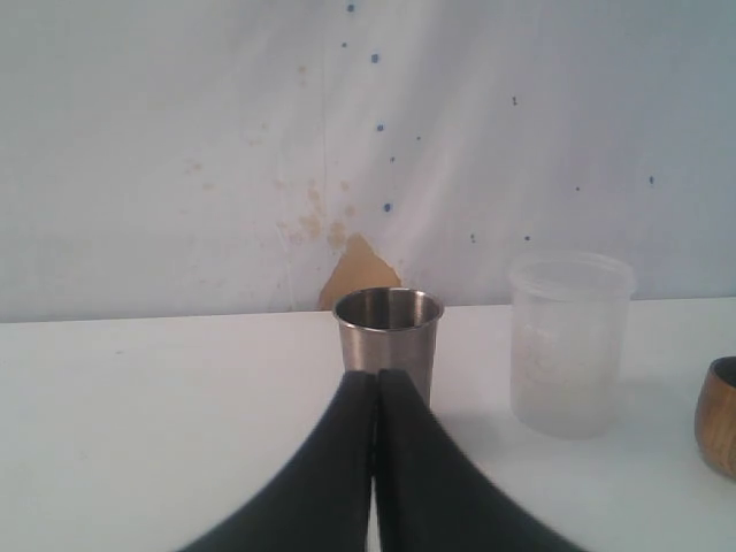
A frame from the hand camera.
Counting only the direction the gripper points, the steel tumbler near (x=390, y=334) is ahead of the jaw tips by 25.4 cm.
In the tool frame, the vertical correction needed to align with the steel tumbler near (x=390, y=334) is 12.4 cm down.
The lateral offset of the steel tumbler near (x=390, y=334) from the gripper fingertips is 1.5 cm right.
